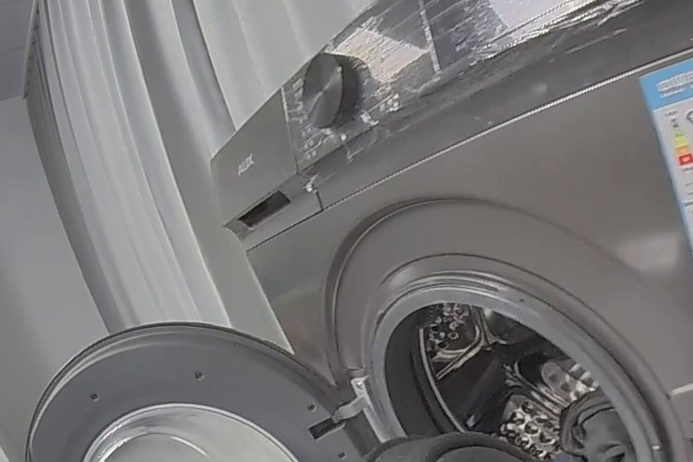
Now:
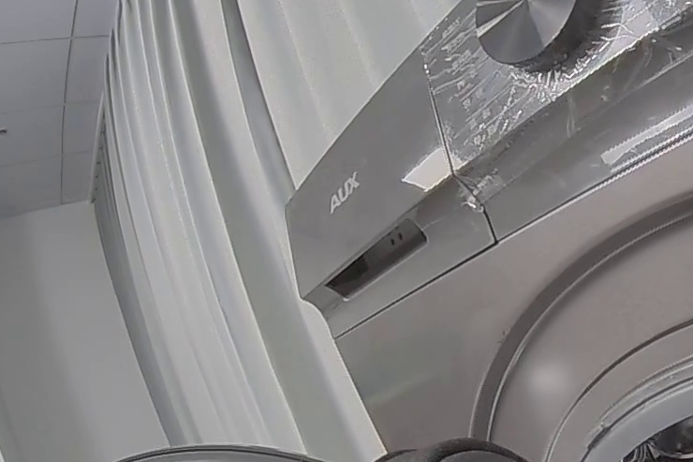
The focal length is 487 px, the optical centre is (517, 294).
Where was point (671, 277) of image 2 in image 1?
[402, 237]
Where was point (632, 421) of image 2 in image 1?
[392, 310]
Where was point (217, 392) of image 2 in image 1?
[153, 279]
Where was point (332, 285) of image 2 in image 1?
[241, 219]
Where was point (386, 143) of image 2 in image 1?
[265, 144]
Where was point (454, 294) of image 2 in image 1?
[307, 234]
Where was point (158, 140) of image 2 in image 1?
[96, 48]
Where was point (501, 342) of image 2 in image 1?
[331, 262]
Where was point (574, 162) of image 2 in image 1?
[352, 175]
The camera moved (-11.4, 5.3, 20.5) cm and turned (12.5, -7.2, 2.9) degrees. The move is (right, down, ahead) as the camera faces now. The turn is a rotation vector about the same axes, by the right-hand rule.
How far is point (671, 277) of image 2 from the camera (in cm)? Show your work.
In image 1: (402, 237)
Lens distortion: small
Corrected for the turn = (402, 237) rotated by (-12.5, 7.2, -2.9) degrees = (465, 348)
Parallax in x = 465 - 671 = -206 px
Pixels from centre = 465 - 517 = -52 px
Depth = (focal length * move right - pixels from centre * move ahead) / parallax = (487 * (-11.4) - (-52) * 20.5) / (-206) = (-5551.8 - (-1066)) / (-206) = -4485.8 / (-206) = 21.8 cm
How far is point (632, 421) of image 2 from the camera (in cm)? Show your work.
In image 1: (392, 310)
Lens distortion: small
Corrected for the turn = (392, 310) rotated by (-12.5, 7.2, -2.9) degrees = (456, 422)
Parallax in x = 456 - 632 = -176 px
Pixels from centre = 456 - 517 = -61 px
Depth = (focal length * move right - pixels from centre * move ahead) / parallax = (487 * (-11.4) - (-61) * 20.5) / (-176) = (-5551.8 - (-1250.5)) / (-176) = -4301.3 / (-176) = 24.4 cm
